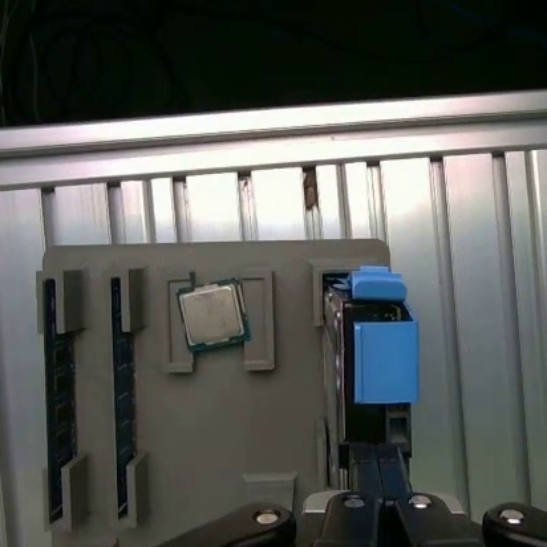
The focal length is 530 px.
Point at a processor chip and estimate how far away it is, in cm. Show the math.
Location: (210, 308)
Edge pixels: (208, 285), (220, 346)
Size in the image = √((220 − 208)² + (346 − 285)²) = 62 px
Real size ≈ 3.6 cm
Depth = focal length × real size ÷ size in the image = 530 × 3.6 ÷ 62 = 30.8 cm
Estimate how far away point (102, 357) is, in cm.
30.8
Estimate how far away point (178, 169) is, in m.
0.322
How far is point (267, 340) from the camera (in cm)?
30.5
